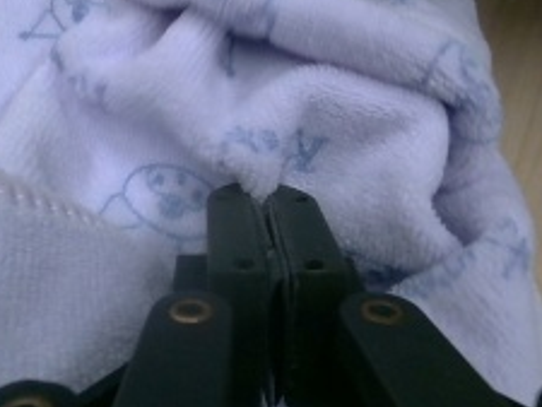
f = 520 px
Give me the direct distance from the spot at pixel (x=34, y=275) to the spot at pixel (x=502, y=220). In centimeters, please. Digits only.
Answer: 8.2
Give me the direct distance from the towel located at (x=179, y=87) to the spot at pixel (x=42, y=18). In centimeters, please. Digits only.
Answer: 4.9
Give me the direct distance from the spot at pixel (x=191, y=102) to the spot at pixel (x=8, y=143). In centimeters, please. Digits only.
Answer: 3.5
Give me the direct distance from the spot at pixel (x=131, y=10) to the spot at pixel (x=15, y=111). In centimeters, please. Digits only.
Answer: 3.0
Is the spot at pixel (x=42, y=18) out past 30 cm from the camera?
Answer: No.
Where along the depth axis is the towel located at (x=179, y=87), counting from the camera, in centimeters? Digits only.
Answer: 9.2
